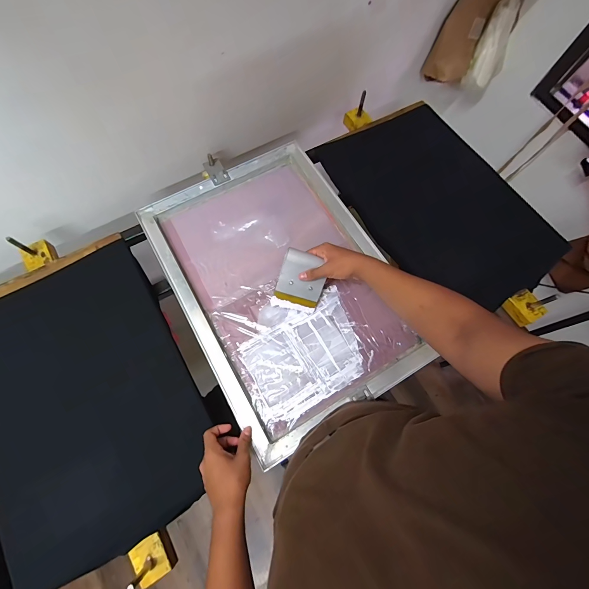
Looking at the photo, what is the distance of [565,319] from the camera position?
3.415ft

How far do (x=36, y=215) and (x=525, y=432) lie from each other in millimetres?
1157

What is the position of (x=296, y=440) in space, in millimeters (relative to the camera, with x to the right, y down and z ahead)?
(4, 285, 582)

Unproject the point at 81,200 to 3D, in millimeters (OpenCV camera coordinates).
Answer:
(-655, -288, 918)

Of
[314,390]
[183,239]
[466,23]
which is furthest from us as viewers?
[466,23]

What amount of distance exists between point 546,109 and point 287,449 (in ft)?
4.48

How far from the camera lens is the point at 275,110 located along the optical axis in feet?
3.27

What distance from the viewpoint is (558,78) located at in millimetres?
949

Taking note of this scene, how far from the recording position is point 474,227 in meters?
0.91

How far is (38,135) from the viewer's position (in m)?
0.78

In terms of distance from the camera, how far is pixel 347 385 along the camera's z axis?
63.9 centimetres

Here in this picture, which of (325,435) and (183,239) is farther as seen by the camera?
(183,239)

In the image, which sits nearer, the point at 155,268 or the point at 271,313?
the point at 271,313

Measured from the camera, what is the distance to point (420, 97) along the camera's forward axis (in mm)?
1129

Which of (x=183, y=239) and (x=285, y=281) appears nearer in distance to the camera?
(x=285, y=281)

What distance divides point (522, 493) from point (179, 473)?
2.096 feet

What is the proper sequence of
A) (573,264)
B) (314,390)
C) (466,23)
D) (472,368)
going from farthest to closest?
1. (573,264)
2. (466,23)
3. (314,390)
4. (472,368)

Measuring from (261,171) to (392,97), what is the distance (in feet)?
2.24

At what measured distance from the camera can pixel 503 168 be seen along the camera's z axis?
46.78 inches

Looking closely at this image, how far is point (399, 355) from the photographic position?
665 mm

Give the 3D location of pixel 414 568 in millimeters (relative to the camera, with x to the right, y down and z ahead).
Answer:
(81, 185, 202)

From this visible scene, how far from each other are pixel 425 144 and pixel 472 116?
49.5 centimetres

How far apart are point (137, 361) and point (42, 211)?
0.58m
